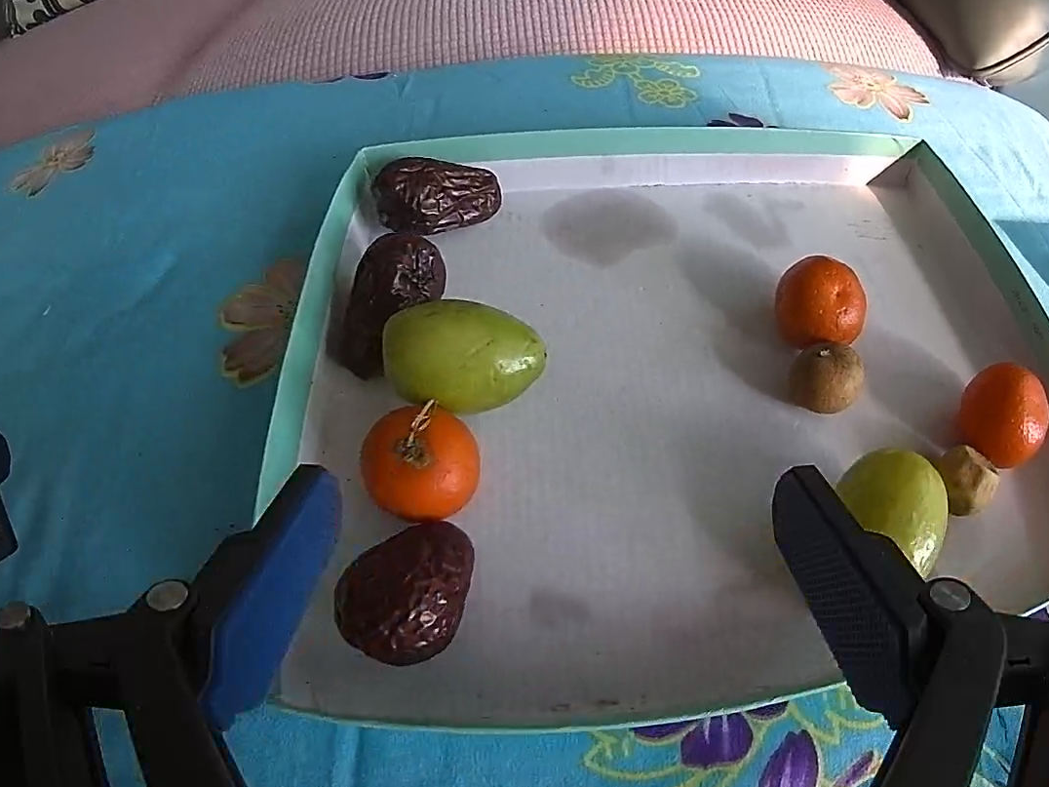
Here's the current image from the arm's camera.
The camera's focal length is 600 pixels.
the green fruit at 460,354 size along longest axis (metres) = 0.052
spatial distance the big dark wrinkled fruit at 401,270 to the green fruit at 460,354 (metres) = 0.049
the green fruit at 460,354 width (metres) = 0.036
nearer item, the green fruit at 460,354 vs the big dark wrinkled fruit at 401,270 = green fruit
